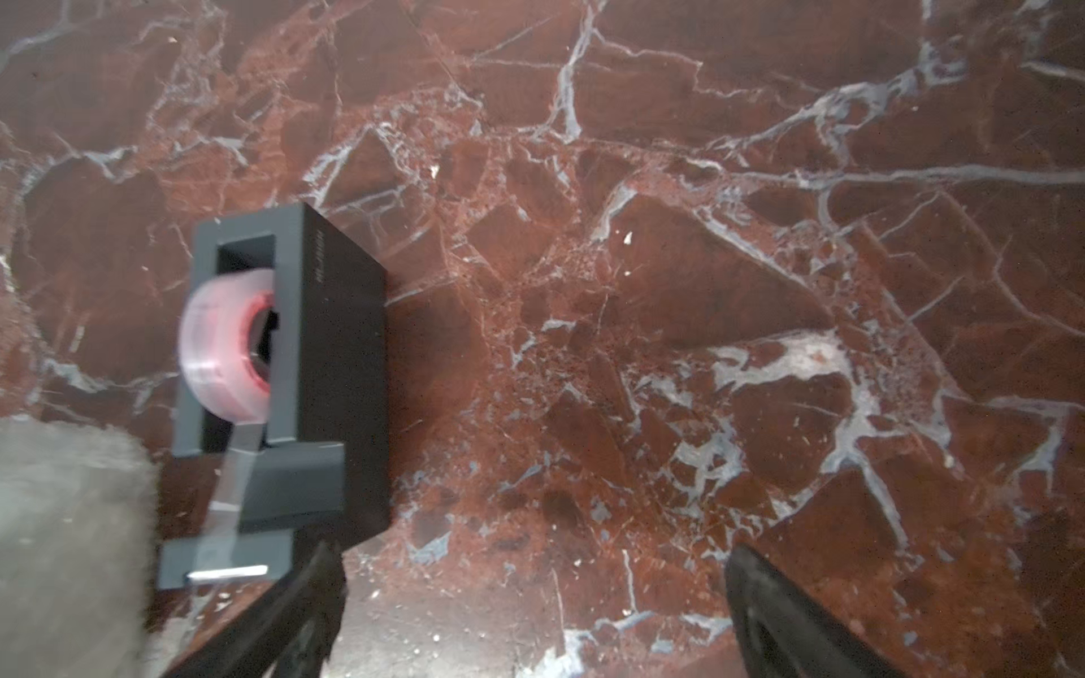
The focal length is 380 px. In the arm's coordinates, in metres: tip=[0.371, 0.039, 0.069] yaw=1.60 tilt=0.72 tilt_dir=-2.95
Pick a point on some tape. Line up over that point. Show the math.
Tape: pixel (224, 351)
Going straight down, the gripper lands at: (553, 513)
Offset right in the picture ~ -0.091 m
Offset up in the picture ~ 0.050 m
Picture right, in the arm's axes = (cos(yaw), sin(yaw)) = (cos(1.60), sin(1.60)) = (-0.029, 1.000)
Picture up, in the arm's axes = (-sin(yaw), cos(yaw)) = (-1.000, -0.029)
Move = offset right * picture right + offset up * picture up = -0.091 * (-0.029, 1.000) + 0.050 * (-1.000, -0.029) = (-0.047, -0.092) m
New position = tip + move = (0.371, 0.039) + (-0.047, -0.092) = (0.324, -0.053) m
Distance to move = sqrt((-0.047)**2 + (-0.092)**2) = 0.103 m
Lined up before the move (within 0.02 m)? 0.103 >= 0.02, so no
